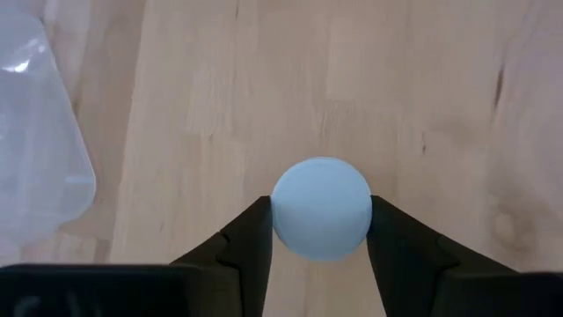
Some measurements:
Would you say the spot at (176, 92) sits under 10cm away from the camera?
No.
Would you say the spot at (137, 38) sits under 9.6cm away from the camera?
No.
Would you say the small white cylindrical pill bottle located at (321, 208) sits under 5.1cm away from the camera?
No.
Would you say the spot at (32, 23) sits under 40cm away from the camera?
Yes.
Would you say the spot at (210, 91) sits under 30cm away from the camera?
Yes.
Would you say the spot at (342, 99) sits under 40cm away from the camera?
Yes.
